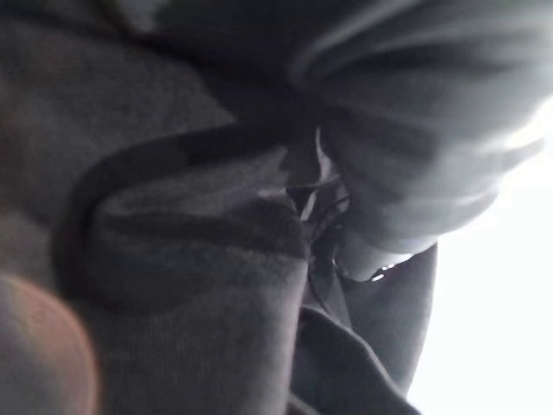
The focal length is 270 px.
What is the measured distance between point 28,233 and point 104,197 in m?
0.020

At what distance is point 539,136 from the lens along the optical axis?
63mm

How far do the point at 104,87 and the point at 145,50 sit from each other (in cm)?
1.4

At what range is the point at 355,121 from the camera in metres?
0.072

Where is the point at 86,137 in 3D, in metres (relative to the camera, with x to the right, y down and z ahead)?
(-0.050, -0.023, 0.070)

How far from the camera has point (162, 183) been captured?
73 millimetres

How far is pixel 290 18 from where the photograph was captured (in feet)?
0.167

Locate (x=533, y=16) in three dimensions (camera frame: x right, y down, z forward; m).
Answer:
(0.055, -0.045, 0.057)

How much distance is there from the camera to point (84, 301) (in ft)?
0.223

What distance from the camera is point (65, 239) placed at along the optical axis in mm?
71

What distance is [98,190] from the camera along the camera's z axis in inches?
2.79

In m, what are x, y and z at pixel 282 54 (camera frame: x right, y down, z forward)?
(0.000, -0.038, 0.061)

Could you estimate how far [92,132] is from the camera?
71 millimetres

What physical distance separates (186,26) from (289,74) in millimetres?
25

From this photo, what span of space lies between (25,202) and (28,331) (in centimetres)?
3.2

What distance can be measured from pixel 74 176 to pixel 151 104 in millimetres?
27

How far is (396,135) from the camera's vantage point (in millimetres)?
68
